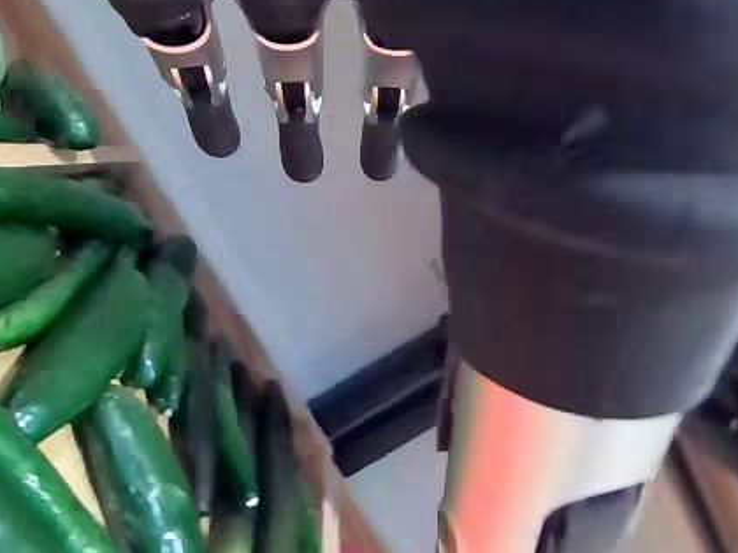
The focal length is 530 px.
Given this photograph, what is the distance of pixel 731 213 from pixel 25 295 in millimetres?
325

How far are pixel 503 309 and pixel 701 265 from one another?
3.1 centimetres

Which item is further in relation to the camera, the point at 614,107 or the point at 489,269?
the point at 489,269

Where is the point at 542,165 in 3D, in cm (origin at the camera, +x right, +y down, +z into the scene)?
(2.2, -1.4, 6.6)

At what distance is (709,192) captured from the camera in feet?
0.20

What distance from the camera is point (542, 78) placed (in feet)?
0.20

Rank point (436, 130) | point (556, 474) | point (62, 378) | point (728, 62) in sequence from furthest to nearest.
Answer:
1. point (62, 378)
2. point (556, 474)
3. point (436, 130)
4. point (728, 62)

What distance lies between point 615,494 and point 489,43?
9.4 cm

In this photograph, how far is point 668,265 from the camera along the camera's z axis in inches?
2.59

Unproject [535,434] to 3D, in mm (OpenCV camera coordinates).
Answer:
(32, 31, 103)

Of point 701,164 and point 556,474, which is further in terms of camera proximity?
point 556,474

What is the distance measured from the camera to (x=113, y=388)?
321 millimetres

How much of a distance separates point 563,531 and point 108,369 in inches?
11.04

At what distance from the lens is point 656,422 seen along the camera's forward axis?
0.10m

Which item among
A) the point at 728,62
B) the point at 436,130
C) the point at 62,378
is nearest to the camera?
the point at 728,62

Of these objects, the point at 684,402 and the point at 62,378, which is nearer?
the point at 684,402

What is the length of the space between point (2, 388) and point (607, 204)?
0.956ft

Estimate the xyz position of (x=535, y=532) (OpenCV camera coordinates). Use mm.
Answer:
(36, 56, 118)

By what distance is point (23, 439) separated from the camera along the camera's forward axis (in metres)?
0.23

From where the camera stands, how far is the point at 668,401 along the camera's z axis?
0.09 meters

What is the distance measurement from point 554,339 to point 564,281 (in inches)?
0.57

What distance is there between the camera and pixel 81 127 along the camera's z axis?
14.59 inches

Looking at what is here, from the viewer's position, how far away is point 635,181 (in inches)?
2.43
